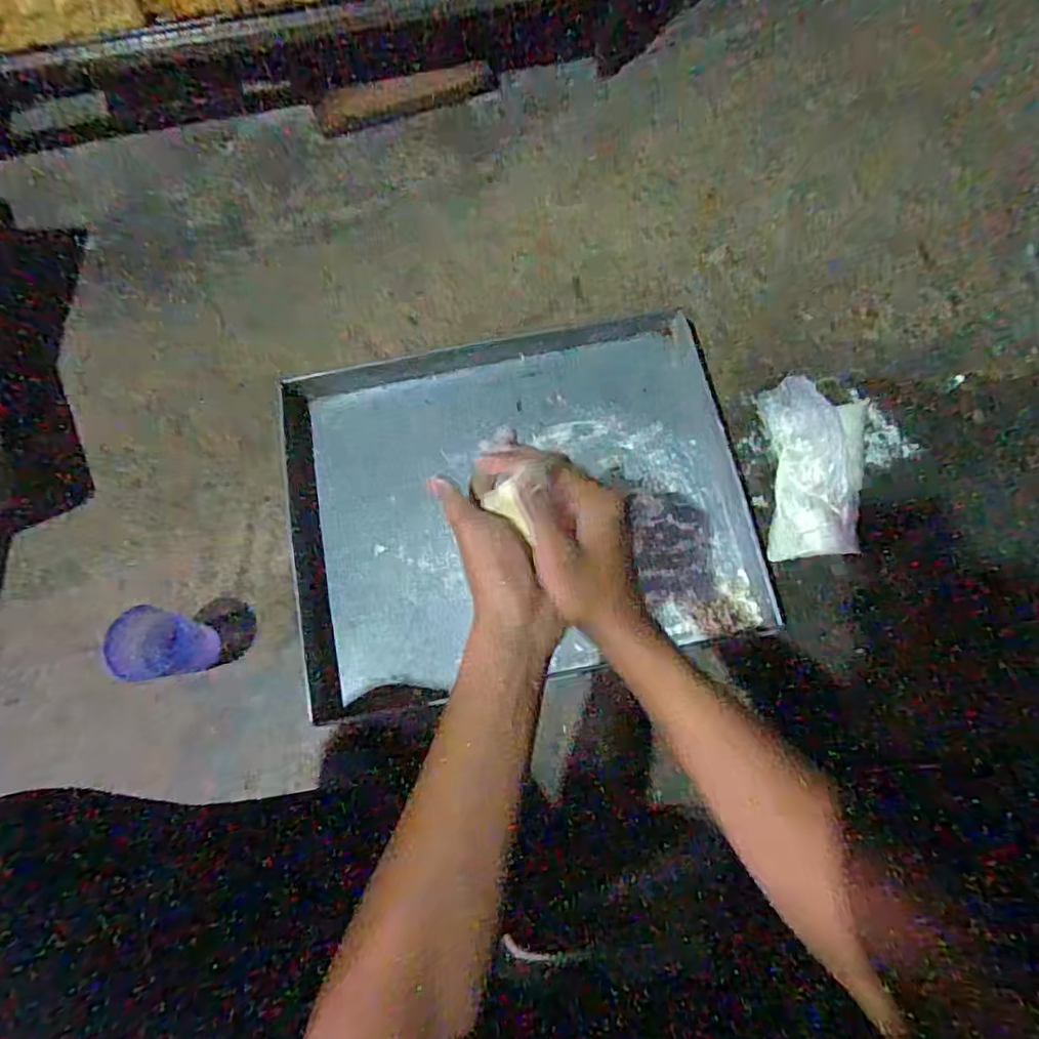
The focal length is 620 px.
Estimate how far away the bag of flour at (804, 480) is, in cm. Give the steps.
Edges: (804, 375), (817, 557)
Physical size ≈ 21.3 cm
Size in the image = √((817 - 804)² + (557 - 375)²) = 182 px
Distance from the camera = focal length × physical size / size in the image = 620 × 21.3 / 182 = 72.6 cm
